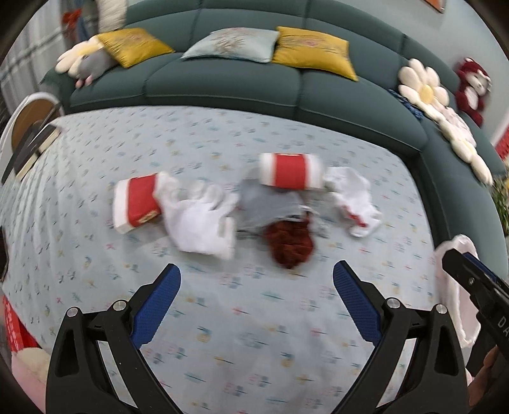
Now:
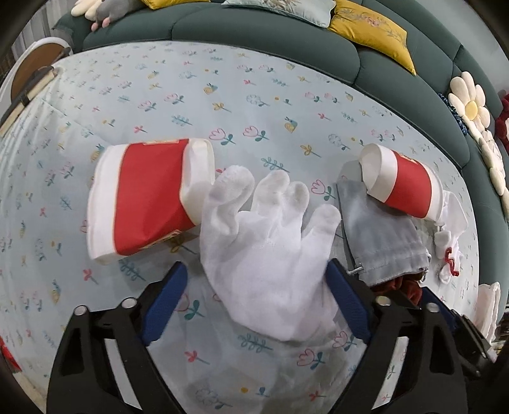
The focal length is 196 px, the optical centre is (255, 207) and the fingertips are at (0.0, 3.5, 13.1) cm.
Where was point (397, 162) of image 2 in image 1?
[275, 159]
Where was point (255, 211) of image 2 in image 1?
[189, 199]
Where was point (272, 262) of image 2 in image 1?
[196, 220]
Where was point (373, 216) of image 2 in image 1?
[264, 195]
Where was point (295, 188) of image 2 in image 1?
[212, 187]
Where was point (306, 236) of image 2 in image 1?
[218, 209]
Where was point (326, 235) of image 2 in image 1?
[226, 206]
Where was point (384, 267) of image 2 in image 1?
[264, 217]
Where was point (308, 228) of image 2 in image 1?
[220, 205]
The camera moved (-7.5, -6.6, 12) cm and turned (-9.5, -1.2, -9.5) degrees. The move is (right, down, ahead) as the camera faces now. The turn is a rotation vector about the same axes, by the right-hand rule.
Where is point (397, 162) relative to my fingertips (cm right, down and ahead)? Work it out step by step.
Match in image 1: (275, 159)
Lens distortion: too large to triangulate
Depth ≈ 13.2 cm
Right of the camera ≈ 12.1 cm
Down from the camera ≈ -3.8 cm
From the fingertips = (right, down, depth) − fingertips = (12.1, -3.8, 13.2) − (0.0, 3.5, 13.1) = (12.1, -7.3, 0.1) cm
Between the fingers? no
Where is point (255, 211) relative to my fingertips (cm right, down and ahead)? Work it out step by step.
Match in image 1: (189, 199)
Lens distortion: too large to triangulate
Depth ≈ 11.8 cm
Right of the camera = (x − centre x) × depth ÷ focal length = (255 − 255) × 11.8 ÷ 196 = 0.0 cm
Down from the camera = (y − centre y) × depth ÷ focal length = (211 − 207) × 11.8 ÷ 196 = 0.2 cm
From the fingertips = (right, down, depth) − fingertips = (0.0, 0.2, 11.8) − (0.0, 3.5, 13.1) = (0.0, -3.3, -1.3) cm
Between the fingers? no
